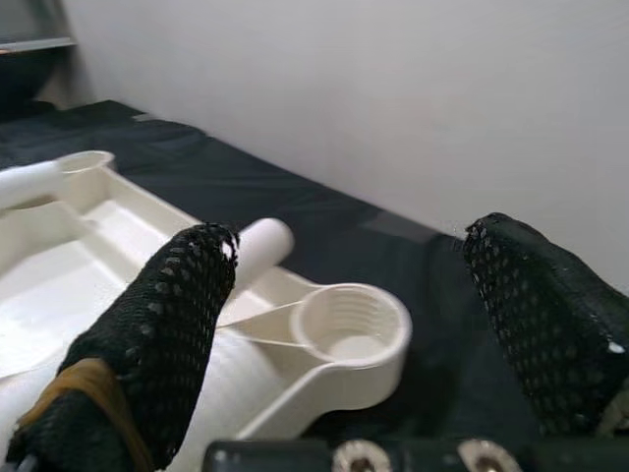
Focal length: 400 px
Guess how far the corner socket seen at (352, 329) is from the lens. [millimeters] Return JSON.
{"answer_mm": 217}
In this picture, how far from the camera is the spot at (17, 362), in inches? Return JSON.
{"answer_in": 8.0}
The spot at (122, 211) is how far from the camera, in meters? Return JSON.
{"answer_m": 0.340}
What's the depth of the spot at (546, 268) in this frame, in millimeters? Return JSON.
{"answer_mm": 70}
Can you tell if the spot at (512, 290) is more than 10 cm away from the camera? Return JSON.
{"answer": false}
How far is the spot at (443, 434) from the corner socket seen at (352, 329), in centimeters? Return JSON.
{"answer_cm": 6.6}
